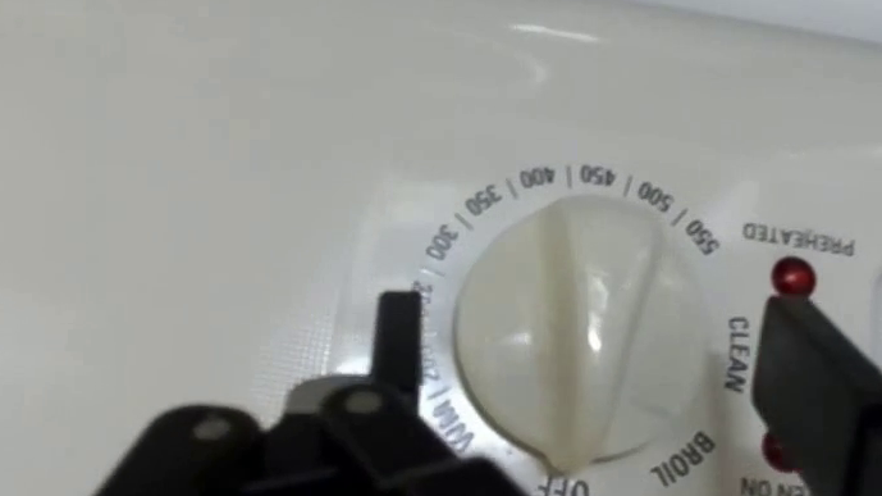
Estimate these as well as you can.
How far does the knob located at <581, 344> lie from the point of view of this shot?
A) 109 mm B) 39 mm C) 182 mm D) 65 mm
C)
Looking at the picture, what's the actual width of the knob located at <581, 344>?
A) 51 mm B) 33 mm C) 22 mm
A)
